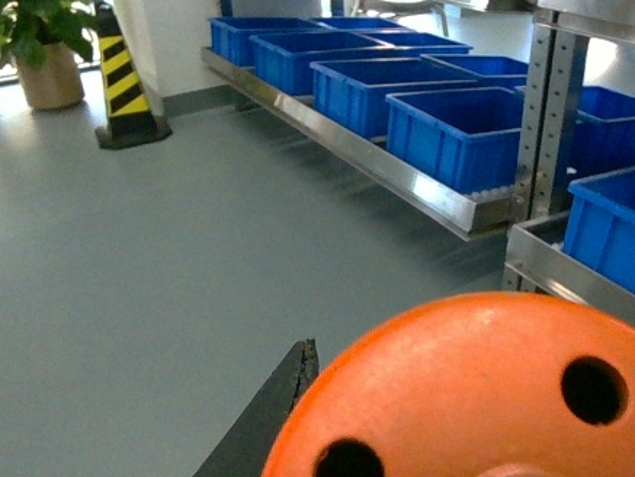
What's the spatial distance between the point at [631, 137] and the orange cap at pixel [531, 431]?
They're about 190 cm apart.

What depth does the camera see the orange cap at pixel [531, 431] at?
7 cm.

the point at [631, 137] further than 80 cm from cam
yes

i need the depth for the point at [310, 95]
220 cm, roughly.

